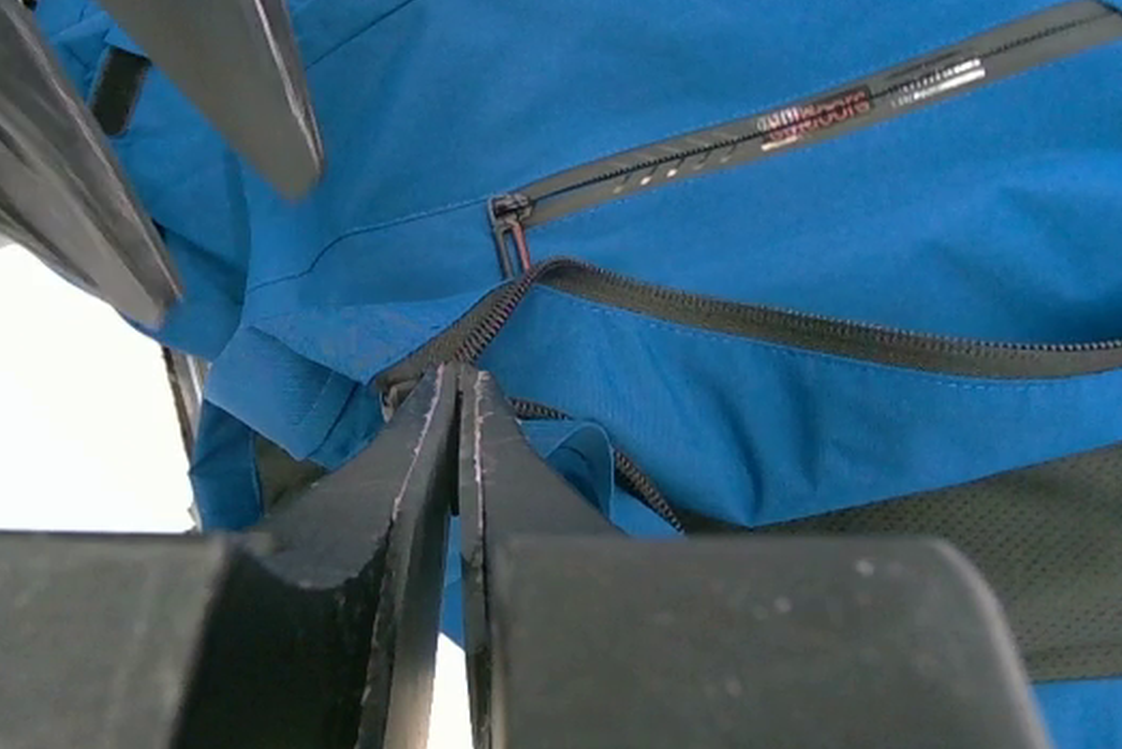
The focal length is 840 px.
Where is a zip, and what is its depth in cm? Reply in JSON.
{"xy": [1080, 26], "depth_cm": 22.2}
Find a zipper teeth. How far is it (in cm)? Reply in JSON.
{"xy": [526, 198], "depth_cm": 26.4}
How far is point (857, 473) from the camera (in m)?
0.20
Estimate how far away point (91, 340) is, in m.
0.38
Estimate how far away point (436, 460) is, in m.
0.10
